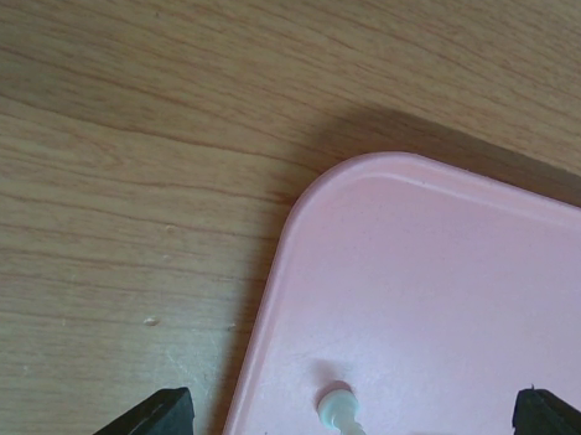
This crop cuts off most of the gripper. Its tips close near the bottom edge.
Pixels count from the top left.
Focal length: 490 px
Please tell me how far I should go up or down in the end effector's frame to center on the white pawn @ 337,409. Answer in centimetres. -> It's 5.9 centimetres down in the gripper's frame.
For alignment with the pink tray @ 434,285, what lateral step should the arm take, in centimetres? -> Estimate: 3.0 centimetres to the right.
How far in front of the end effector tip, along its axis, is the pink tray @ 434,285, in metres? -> Something like 0.087 metres.
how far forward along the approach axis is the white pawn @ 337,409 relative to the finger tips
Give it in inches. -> 2.5 inches or so.
